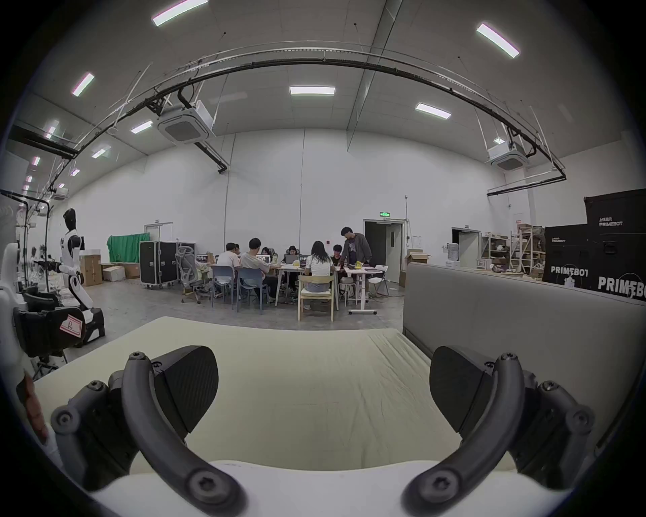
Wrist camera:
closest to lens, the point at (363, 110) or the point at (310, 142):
point at (363, 110)
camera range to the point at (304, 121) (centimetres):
536
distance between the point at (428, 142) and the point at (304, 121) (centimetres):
485
